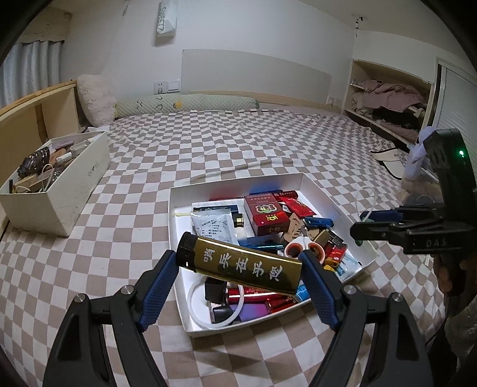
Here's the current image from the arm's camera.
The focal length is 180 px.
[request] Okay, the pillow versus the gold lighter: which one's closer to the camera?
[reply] gold lighter
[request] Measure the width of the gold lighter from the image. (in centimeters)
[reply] 2.2
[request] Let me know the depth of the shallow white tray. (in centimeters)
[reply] 38.1
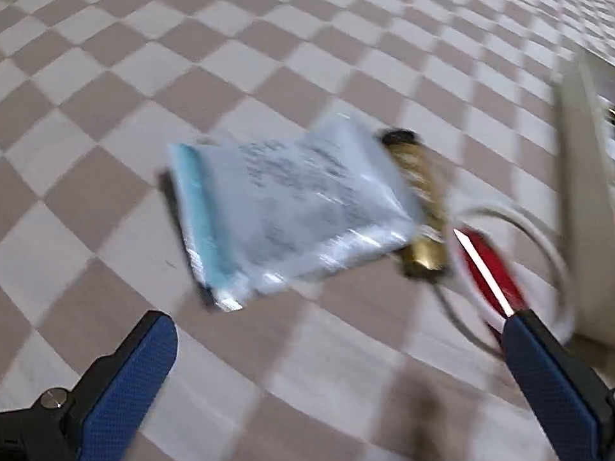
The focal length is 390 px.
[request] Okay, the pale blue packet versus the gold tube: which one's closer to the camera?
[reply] pale blue packet
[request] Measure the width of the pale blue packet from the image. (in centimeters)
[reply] 5.8
